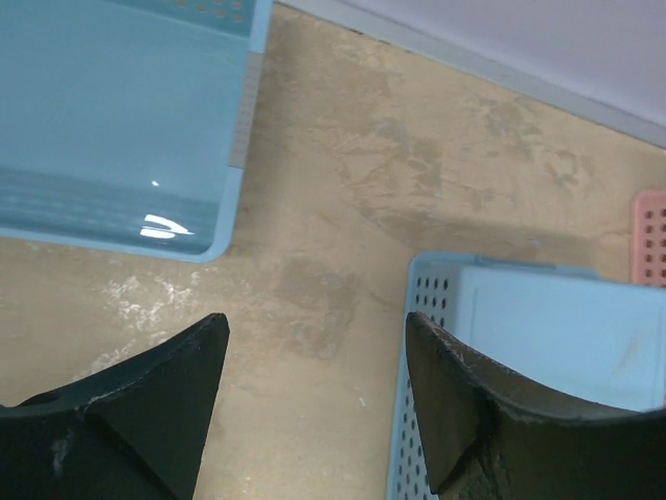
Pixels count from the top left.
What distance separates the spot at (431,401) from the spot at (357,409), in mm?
267 millimeters.
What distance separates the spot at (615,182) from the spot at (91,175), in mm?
497 millimeters.
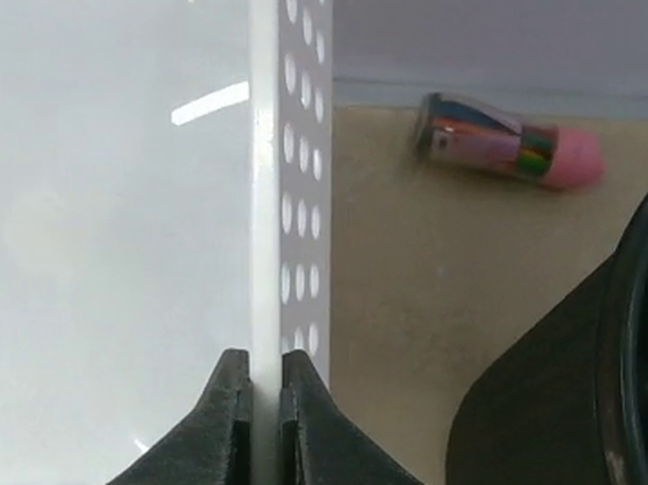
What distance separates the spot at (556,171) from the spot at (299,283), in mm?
405 millimeters.
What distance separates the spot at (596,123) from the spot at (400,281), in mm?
204 millimeters.
